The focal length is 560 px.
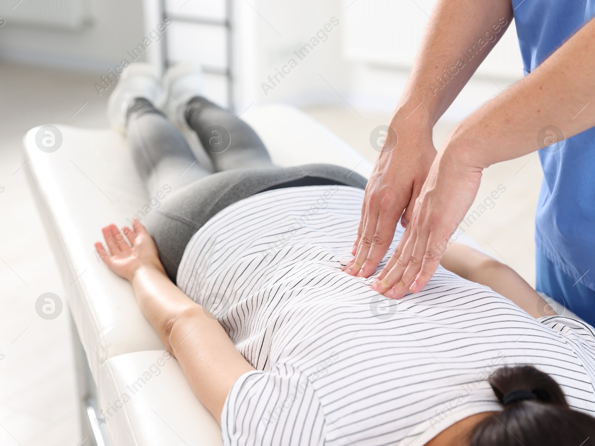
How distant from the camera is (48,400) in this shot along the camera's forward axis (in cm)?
159

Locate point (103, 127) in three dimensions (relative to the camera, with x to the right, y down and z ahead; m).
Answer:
(-1.20, -0.59, 3.44)

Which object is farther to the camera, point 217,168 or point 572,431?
point 217,168

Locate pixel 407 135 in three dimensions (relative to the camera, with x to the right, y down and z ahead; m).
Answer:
(0.20, -0.16, 1.00)

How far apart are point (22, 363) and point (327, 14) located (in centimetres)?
299

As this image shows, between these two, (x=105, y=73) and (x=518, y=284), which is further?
(x=105, y=73)

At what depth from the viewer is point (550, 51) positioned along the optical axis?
929 millimetres

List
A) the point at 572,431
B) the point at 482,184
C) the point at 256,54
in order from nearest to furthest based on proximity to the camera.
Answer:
the point at 572,431 < the point at 482,184 < the point at 256,54

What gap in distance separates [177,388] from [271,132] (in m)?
1.05

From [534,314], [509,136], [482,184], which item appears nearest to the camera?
[509,136]

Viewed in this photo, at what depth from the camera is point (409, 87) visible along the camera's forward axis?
1.05 m

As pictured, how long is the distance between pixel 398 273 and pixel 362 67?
3239 millimetres

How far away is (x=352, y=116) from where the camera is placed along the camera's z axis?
150 inches

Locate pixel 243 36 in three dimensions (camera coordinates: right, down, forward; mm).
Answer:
(-348, -1205, 3590)

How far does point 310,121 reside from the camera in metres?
1.86

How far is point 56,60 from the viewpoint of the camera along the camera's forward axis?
14.6 ft

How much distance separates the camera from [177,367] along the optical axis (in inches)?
38.5

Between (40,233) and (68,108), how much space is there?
1.59 meters

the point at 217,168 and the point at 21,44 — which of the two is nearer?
the point at 217,168

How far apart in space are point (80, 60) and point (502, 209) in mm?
3441

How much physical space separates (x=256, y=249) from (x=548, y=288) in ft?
2.03

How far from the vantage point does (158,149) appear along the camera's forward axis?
1527mm

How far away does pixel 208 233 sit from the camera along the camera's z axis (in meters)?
1.17
